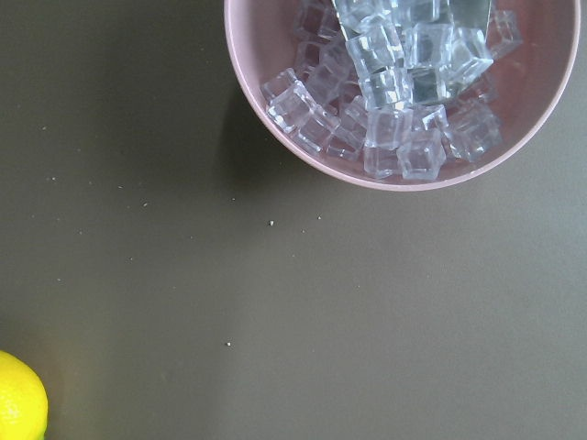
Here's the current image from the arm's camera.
Question: What's the depth of the spot at pixel 152,290 in this frame?
Answer: 33.3 cm

Question: For this image, determine the depth of the spot at pixel 46,348.
Answer: 33.1 cm

Question: Where along the depth axis is the spot at pixel 370,218, counting from the camera?
Answer: 33.6 cm

Question: I'm wondering how far the spot at pixel 545,296 is from the spot at pixel 46,348.
Answer: 39.6 cm

Question: If you measured straight from the spot at pixel 370,218 to the spot at pixel 255,170 with a ruler, what would you get?
Answer: 9.8 cm

Question: Range to the spot at pixel 447,195?
Answer: 33.7 cm

Question: depth of the spot at pixel 545,296
Answer: 33.8 cm

